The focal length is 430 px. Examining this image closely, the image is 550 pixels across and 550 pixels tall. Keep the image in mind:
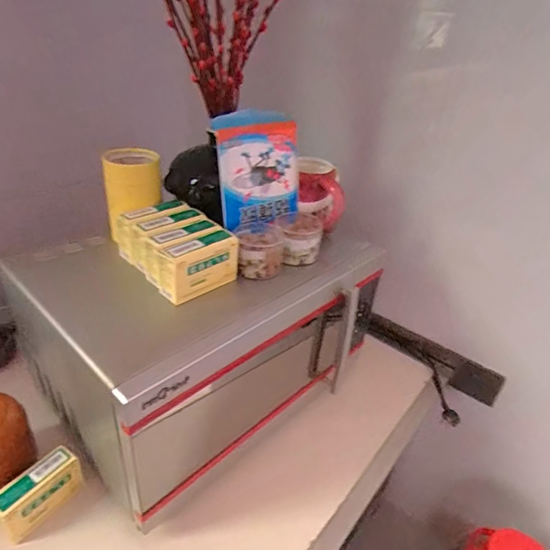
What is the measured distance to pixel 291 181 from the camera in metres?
0.709

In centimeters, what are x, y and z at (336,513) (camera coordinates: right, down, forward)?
(9.2, 35.7, 64.1)

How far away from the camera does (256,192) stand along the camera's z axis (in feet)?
2.191

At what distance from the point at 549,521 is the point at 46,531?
1.071m

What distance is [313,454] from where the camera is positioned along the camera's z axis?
0.712 metres

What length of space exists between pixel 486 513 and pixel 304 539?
71.5cm

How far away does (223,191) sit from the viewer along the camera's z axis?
62.8 cm

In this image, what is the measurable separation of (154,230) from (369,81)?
57.6 cm

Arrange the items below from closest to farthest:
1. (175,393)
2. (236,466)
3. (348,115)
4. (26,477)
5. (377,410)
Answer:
(175,393) → (26,477) → (236,466) → (377,410) → (348,115)

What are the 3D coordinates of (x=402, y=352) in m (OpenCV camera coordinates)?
(0.287, 0.175, 0.967)

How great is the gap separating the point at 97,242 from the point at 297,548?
1.811 ft

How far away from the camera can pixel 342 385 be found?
0.826 meters

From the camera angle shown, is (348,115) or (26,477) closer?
(26,477)

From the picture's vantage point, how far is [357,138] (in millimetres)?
969

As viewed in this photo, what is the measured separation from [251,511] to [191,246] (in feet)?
1.319

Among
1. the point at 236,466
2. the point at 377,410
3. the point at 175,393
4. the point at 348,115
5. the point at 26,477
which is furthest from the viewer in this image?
the point at 348,115

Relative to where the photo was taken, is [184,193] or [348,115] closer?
[184,193]

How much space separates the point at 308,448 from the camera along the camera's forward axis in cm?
72.1

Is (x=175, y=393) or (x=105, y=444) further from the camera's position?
(x=105, y=444)

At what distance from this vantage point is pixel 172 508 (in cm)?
62.0

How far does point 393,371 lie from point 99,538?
0.596 metres

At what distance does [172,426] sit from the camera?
0.770 m

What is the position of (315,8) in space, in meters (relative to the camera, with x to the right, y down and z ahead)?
(0.067, -0.442, 0.712)
